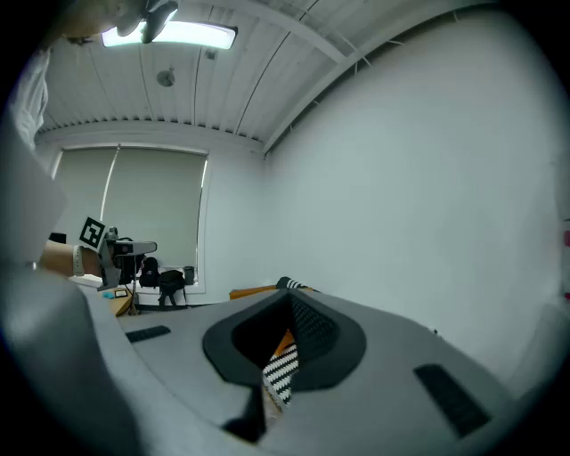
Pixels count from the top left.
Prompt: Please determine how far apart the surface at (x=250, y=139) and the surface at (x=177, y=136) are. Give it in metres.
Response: 1.28 m.

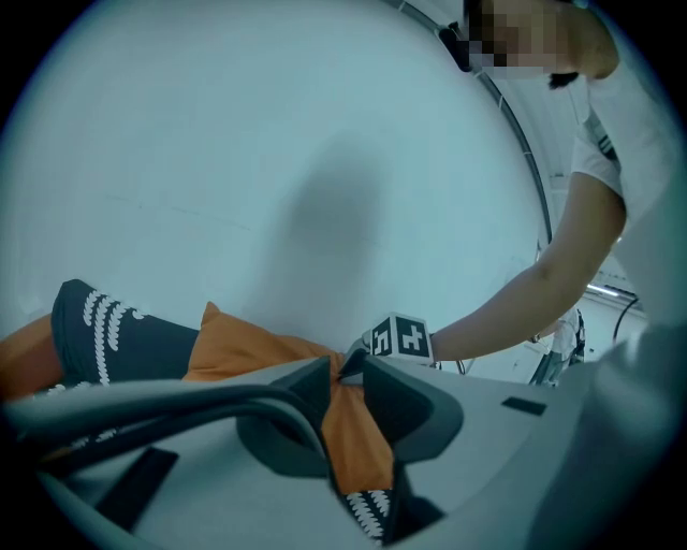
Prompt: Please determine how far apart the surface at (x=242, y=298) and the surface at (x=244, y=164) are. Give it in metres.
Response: 0.32 m.

